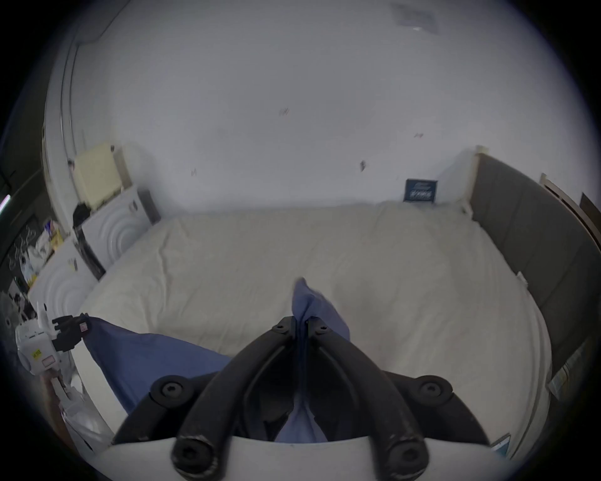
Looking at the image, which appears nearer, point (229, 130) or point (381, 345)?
point (381, 345)

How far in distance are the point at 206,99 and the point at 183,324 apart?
102.0 cm

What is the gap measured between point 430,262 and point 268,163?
0.812 m

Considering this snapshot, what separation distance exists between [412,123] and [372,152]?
0.788 feet

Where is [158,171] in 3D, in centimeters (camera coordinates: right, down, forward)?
(-104.6, -51.3, 97.5)

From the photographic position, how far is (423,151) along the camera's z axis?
623 millimetres

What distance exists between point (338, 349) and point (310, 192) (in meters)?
0.861

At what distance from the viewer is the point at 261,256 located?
588 mm

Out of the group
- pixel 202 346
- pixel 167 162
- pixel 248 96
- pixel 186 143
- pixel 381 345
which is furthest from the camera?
pixel 167 162

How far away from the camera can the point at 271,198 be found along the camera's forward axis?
0.944m

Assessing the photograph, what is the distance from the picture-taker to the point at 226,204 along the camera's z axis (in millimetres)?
1031

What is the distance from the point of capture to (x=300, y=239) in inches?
24.95

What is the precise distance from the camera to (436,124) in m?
0.529

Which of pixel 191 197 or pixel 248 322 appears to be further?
pixel 191 197

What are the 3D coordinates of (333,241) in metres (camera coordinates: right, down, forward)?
(0.112, 0.002, 0.600)

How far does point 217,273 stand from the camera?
543 millimetres

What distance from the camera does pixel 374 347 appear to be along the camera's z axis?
0.298 meters

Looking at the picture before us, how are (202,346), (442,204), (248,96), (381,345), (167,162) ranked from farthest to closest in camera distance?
(167,162) → (442,204) → (248,96) → (202,346) → (381,345)

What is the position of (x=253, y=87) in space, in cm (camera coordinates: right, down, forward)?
(-21.7, -70.8, 60.3)

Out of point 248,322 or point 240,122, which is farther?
point 240,122

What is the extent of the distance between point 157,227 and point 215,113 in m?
0.828

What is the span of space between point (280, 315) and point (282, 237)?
1.064 ft

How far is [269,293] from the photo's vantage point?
45.6cm
